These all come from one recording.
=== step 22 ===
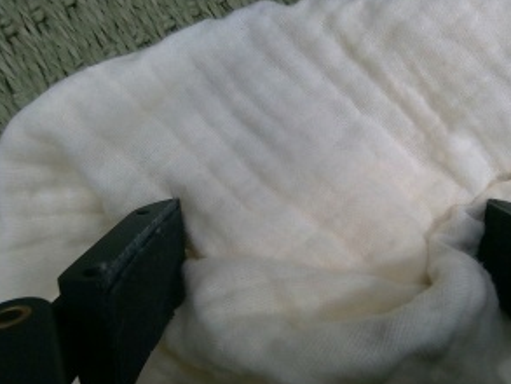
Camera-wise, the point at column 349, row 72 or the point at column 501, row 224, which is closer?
The point at column 501, row 224 sits closer.
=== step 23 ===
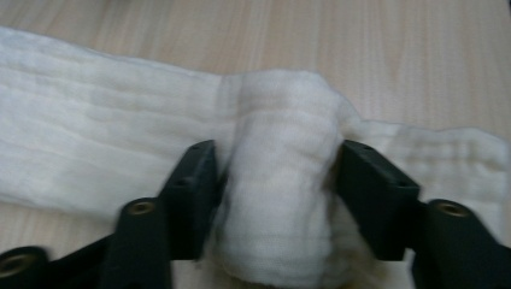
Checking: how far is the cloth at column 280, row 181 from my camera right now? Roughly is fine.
Close to 0.08 m.
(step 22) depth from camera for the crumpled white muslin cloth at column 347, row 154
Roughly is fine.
0.10 m, roughly.
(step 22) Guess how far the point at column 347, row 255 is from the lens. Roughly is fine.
0.10 m, roughly.
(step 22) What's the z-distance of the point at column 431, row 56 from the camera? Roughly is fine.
Somewhere near 0.11 m.
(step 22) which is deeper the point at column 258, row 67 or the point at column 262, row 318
Looks like the point at column 258, row 67.
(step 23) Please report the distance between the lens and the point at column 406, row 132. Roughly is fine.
Somewhere near 0.10 m.
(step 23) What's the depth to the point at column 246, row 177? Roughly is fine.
It's about 0.08 m away.
